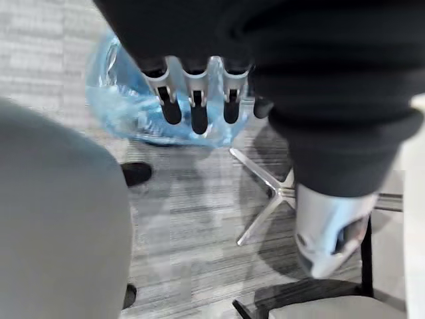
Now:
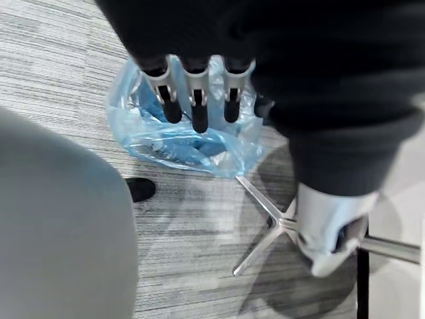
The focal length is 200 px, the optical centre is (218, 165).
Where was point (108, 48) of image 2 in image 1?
[84, 30]
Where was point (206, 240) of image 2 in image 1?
[207, 215]
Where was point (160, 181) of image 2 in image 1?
[155, 163]
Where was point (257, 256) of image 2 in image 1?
[259, 226]
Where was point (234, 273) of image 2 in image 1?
[237, 243]
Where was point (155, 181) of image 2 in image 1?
[151, 164]
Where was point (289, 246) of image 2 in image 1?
[289, 214]
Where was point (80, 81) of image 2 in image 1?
[60, 68]
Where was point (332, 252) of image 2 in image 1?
on the gripper
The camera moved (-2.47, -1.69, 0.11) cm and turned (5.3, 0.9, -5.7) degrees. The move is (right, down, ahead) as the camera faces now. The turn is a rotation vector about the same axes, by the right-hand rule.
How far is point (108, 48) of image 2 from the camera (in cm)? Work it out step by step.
Match in image 1: (84, 30)
Lens distortion: small
Without the rotation = (84, 30) rotated by (-5.3, -0.9, 5.7) degrees = (100, 42)
Shift in x = 100 − 108 = -8 px, too small to triangulate
Depth ≈ 54.1 cm
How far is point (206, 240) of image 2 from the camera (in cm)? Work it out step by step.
Match in image 1: (207, 215)
Lens distortion: small
Without the rotation = (207, 215) rotated by (-5.3, -0.9, 5.7) degrees = (198, 234)
Shift in x = 198 − 206 = -8 px, too small to triangulate
Depth ≈ 61.0 cm
